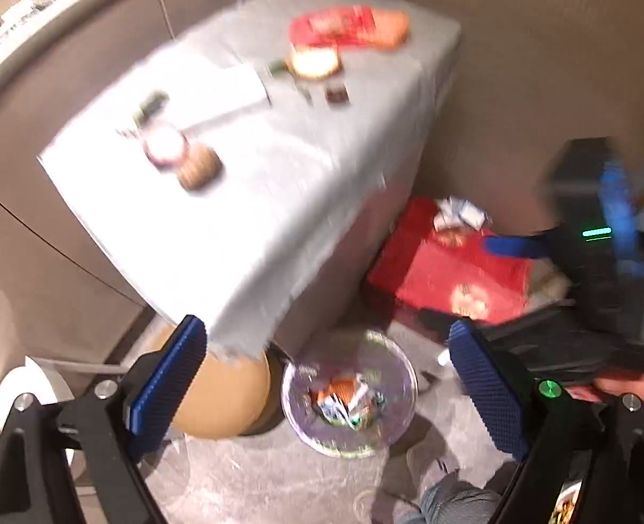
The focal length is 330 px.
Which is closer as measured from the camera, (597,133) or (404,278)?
(597,133)

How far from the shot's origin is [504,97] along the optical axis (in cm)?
54.4

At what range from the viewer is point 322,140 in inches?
11.76

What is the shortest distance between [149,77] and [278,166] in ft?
0.914

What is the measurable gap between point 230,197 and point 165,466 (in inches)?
37.12

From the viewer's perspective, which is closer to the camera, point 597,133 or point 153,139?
point 153,139

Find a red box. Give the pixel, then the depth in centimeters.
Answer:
[444, 268], 76.7 centimeters

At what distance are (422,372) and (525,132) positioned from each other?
69.0 cm

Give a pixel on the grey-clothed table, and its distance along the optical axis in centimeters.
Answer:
[248,220], 26.7 centimeters

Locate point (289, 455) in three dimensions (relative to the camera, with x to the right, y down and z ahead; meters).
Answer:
(-0.092, 0.542, 0.804)

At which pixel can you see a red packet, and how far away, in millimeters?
(348, 26), 350 millimeters

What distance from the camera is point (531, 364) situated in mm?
137

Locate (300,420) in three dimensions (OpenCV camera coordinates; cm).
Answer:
(-4.5, 32.7, 62.3)

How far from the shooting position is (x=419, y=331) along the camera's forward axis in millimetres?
909

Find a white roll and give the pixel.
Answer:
(24, 385)

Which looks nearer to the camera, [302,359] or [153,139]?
[153,139]

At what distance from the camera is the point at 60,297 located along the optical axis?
1.870 feet

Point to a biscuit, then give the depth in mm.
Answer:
(199, 167), 262 mm

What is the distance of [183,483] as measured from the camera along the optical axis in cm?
76.2

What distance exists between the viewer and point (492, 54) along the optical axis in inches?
18.93

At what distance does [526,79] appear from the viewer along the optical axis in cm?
47.6

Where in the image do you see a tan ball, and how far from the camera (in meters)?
(227, 396), 0.624 meters

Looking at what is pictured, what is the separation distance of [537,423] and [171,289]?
252mm
